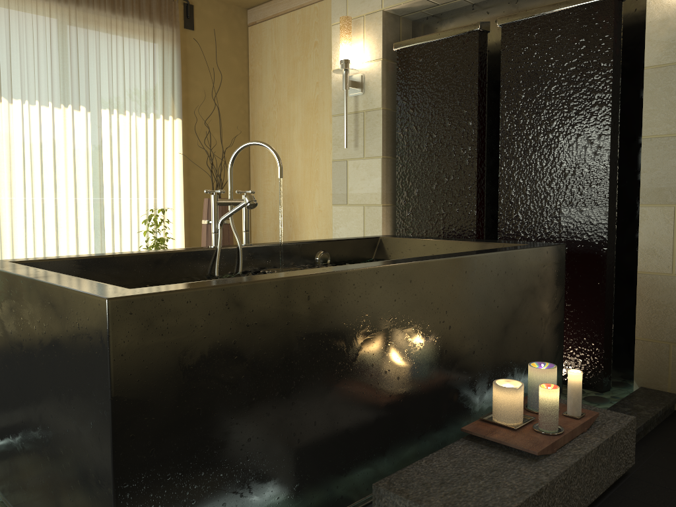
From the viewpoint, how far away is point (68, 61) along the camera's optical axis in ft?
13.5

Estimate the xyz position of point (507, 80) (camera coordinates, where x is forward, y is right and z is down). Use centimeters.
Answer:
(314, 91, -88)

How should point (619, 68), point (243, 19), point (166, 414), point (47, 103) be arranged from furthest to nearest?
point (243, 19), point (47, 103), point (619, 68), point (166, 414)

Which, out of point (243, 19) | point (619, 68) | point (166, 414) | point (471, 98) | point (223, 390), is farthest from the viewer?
point (243, 19)

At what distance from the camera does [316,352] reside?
5.23ft

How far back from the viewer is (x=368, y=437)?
69.5 inches

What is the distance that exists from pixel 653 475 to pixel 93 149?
3.95 meters

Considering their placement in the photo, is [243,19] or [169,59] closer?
[169,59]

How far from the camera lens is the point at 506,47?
10.3 feet

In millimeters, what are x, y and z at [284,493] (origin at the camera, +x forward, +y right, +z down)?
(1539, -140, 654)

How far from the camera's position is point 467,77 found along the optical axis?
10.9 feet

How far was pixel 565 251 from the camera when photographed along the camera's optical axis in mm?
2678

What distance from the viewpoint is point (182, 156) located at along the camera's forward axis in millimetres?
4778

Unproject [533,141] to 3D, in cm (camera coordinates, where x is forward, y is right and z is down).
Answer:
(305, 102, -54)

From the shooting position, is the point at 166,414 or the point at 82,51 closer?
the point at 166,414

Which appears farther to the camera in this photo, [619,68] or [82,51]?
[82,51]

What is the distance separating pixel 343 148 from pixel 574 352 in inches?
77.6

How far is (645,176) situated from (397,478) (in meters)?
1.90

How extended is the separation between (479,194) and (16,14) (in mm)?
3229

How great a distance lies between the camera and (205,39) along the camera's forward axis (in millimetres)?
4921

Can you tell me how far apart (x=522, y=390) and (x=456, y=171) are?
5.84ft

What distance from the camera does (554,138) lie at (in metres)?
2.98

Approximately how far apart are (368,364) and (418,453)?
43cm
